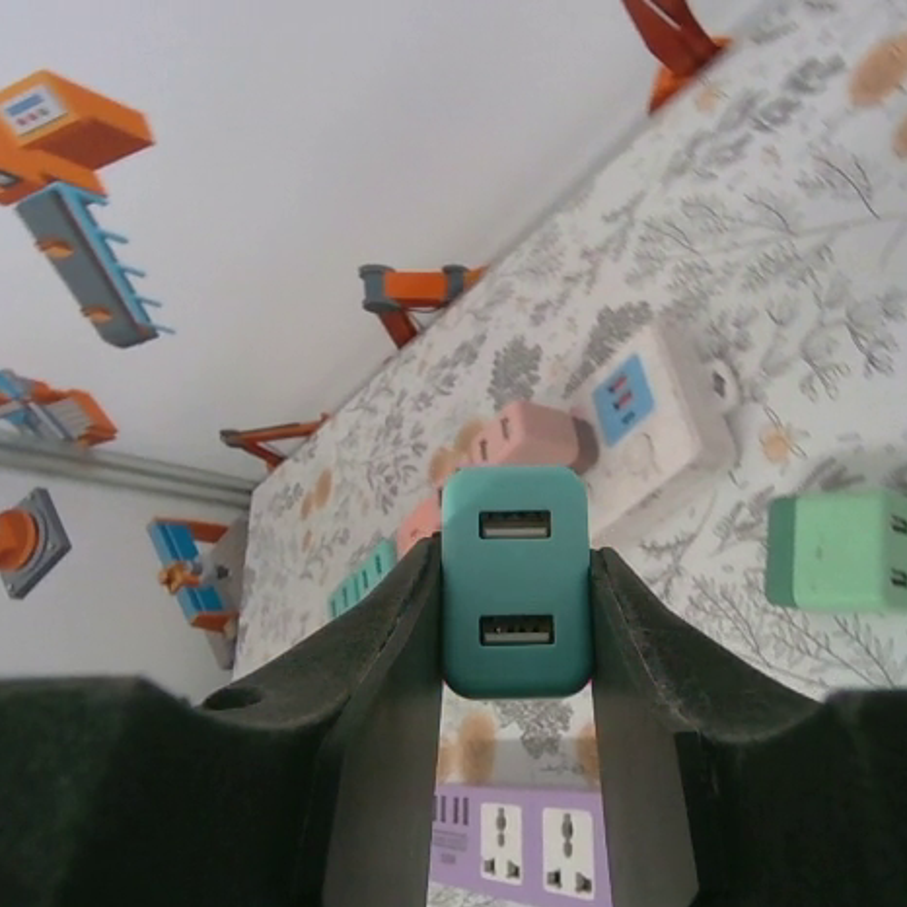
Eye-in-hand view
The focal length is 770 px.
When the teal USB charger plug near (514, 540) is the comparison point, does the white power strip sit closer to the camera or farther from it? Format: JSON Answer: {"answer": "farther"}
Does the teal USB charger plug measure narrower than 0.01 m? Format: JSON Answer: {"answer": false}
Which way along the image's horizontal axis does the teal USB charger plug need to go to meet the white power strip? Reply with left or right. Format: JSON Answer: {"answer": "right"}
